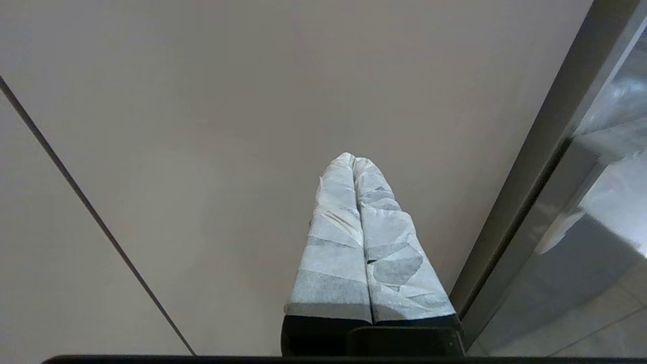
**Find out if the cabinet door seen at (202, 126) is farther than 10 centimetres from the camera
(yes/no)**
yes

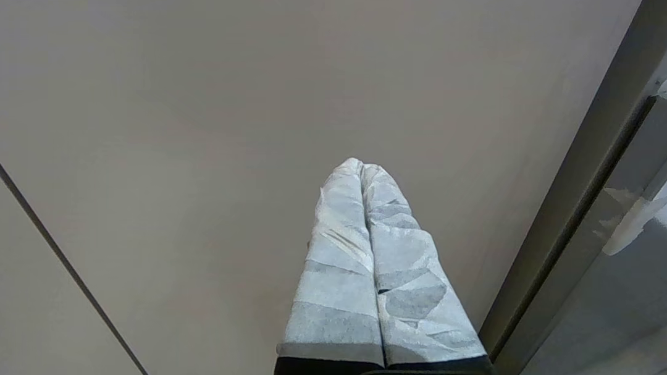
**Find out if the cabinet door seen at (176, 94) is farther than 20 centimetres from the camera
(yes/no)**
yes

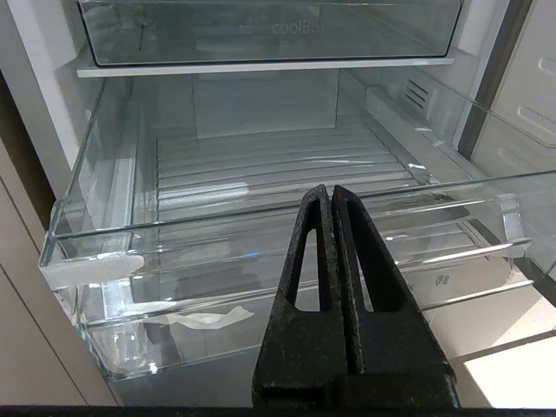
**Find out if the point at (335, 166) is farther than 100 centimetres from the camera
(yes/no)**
no

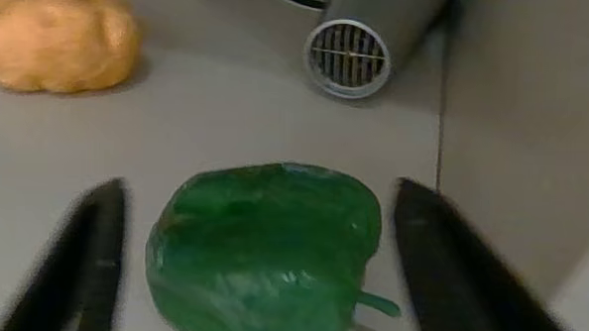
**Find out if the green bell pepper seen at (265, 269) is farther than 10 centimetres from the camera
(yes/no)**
yes

